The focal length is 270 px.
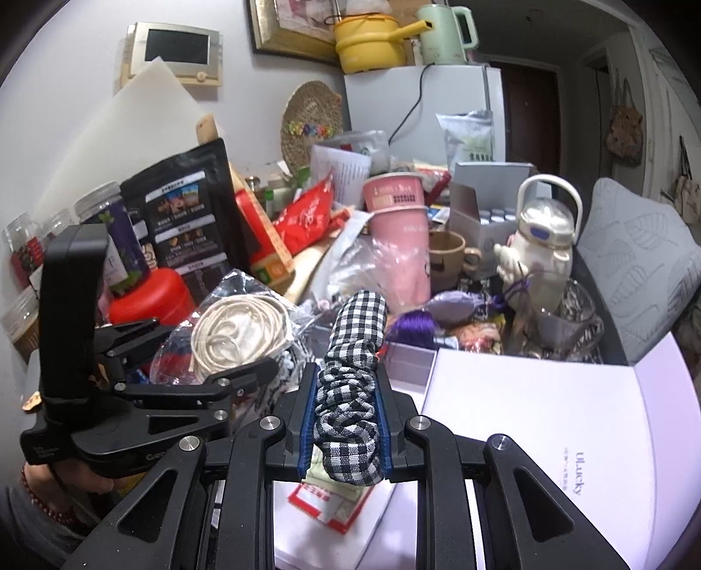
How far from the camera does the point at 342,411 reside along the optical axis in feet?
0.297

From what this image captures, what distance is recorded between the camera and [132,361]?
0.137 m

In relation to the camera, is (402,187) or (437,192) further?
(437,192)

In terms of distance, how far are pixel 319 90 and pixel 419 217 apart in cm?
40.2

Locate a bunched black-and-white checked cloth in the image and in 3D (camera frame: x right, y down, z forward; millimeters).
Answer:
[355,364], at (4, 26, 107)

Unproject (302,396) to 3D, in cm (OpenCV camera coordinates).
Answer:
(-1.5, 3.5, 9.3)

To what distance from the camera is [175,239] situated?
0.907ft

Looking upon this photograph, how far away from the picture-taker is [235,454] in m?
0.062

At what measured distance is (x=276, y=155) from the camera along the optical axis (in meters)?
0.633

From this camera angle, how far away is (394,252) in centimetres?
29.6

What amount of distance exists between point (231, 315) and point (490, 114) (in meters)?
0.611

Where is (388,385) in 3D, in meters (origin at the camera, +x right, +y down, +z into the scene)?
(0.017, 0.033, 0.100)

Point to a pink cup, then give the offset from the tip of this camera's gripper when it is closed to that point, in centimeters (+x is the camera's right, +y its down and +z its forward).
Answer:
(401, 237), offset (6.6, -11.0, 18.4)

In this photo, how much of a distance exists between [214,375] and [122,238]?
0.627 feet

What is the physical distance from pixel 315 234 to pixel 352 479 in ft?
1.084

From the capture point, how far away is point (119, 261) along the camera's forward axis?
201 millimetres

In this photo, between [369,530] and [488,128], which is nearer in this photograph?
[369,530]

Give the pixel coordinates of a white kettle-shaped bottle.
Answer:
(543, 237)

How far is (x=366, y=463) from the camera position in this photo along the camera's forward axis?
0.081 m
